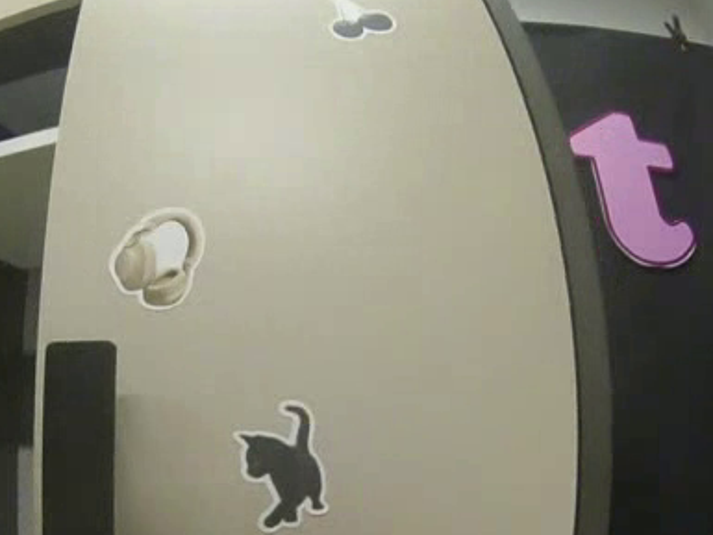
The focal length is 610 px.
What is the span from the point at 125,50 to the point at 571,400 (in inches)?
13.36

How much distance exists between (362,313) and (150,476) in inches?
5.06

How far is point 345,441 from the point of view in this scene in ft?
0.803

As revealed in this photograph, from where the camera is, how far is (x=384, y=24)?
33.0cm

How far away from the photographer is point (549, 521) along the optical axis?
230 mm

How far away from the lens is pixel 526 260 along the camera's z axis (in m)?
0.272

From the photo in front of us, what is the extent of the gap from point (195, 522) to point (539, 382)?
6.71 inches

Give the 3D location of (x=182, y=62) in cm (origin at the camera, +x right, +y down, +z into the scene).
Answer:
(-9.4, -14.6, 33.2)

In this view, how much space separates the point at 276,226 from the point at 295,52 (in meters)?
0.128

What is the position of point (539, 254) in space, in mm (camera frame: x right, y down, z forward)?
(87, -10, 273)

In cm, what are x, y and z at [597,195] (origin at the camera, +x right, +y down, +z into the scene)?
(37.2, -13.9, 85.7)

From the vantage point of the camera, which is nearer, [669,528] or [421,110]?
[421,110]

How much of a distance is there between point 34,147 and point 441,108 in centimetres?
29.8

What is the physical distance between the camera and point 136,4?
361 millimetres

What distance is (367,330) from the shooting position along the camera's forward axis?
26.3 cm

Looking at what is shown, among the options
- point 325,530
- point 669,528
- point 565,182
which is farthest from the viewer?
point 669,528

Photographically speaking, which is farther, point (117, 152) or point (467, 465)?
point (117, 152)

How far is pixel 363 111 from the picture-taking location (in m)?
0.306

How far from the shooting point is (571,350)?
0.256 m

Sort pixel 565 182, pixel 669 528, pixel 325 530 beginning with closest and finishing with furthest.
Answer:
pixel 325 530, pixel 565 182, pixel 669 528

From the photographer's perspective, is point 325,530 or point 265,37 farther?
point 265,37

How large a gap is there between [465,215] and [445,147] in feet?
0.142

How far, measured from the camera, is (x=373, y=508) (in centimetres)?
23.4
